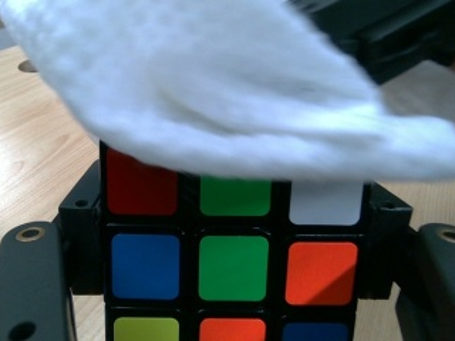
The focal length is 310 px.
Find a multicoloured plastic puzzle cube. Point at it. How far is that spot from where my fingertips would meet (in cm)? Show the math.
Where the fingertips would meet: at (213, 175), depth ≈ 11.2 cm
Multicoloured plastic puzzle cube: at (232, 267), depth ≈ 7.2 cm
Ahead = object depth − fingertip depth = 7.2 − 11.2 = -4.0 cm
Right of the fingertips ≈ 0.1 cm
Down from the fingertips ≈ 2.1 cm
Distance = √(ahead² + right² + down²) = √((-4.0)² + 0.1² + 2.1²) = 4.5 cm
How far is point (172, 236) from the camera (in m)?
0.072
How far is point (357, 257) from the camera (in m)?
0.071
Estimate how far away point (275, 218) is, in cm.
7.1
